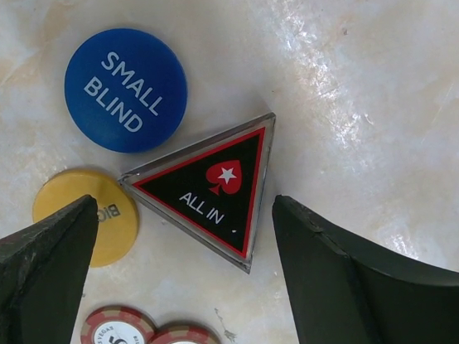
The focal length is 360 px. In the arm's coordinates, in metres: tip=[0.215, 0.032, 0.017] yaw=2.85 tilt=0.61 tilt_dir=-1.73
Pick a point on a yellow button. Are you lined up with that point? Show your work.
Yellow button: at (115, 237)
Where the gripper would land if lowered straight down: (187, 201)
Error right in the picture ≈ -0.034 m
Error up in the picture ≈ -0.021 m
Picture right, in the arm's axes = (cos(yaw), sin(yaw)) = (cos(2.85), sin(2.85)) = (-0.958, 0.287)
Picture up, in the arm's axes = (-sin(yaw), cos(yaw)) = (-0.287, -0.958)
Move = error right × picture right + error up × picture up = -0.034 × (-0.958, 0.287) + (-0.021) × (-0.287, -0.958) = (0.039, 0.010) m
Goal = tip + move = (0.215, 0.032) + (0.039, 0.010) = (0.254, 0.042) m
Distance to move = √(0.039² + 0.010²) = 0.040 m
Lined up (within 0.02 m)? 0.040 ≥ 0.02, so no
